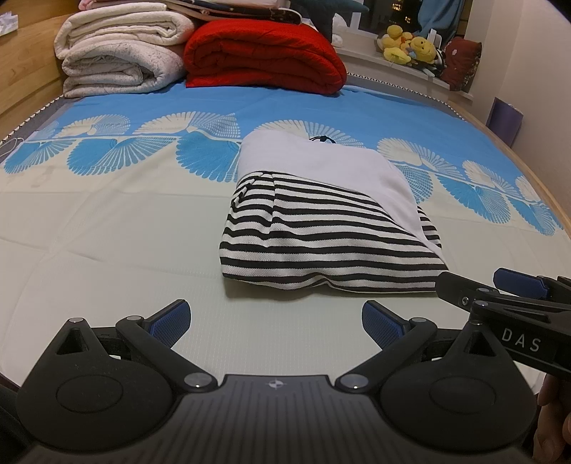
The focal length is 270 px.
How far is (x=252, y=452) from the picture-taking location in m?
0.039

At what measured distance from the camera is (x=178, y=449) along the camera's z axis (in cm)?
3.7

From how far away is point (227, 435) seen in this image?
0.043m

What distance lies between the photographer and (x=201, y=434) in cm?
4.2
